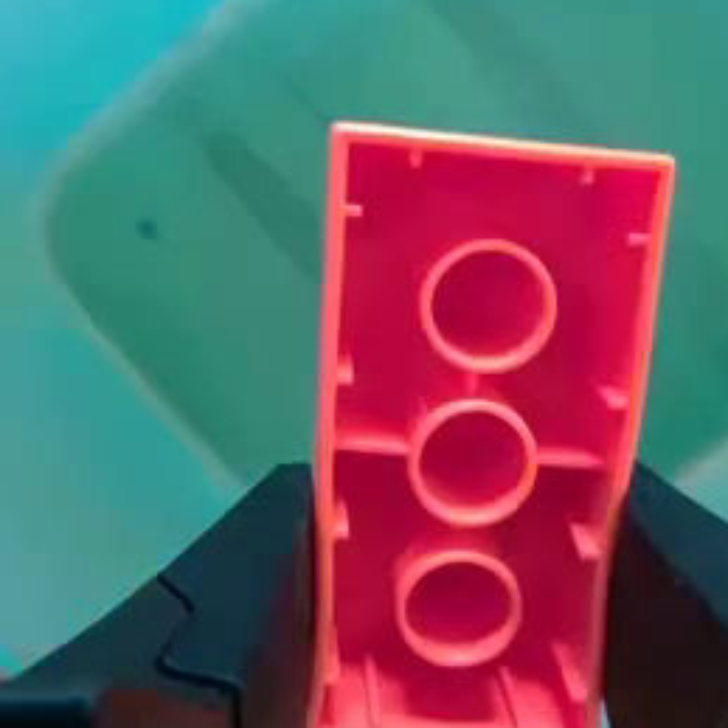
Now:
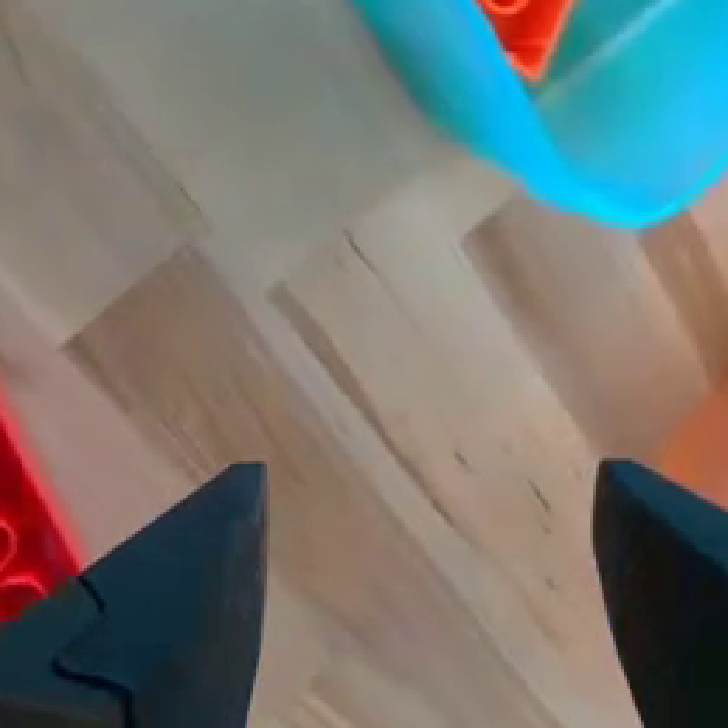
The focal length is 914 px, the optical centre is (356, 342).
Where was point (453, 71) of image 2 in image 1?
hidden
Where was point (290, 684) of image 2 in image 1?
out of view
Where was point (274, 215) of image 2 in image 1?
out of view
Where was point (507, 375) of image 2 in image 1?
out of view
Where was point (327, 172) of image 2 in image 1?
hidden
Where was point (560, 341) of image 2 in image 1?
out of view
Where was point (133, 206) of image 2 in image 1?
out of view
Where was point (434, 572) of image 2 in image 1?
out of view
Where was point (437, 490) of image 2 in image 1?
out of view
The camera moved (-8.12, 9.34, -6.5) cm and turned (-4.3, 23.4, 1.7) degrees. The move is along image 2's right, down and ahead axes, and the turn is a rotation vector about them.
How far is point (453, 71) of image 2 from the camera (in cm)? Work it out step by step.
Same point in image 1: hidden, so can't triangulate
Depth ≈ 17.7 cm
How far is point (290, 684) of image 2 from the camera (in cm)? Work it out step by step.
Same point in image 1: out of view, so can't triangulate
Depth ≈ 25.3 cm
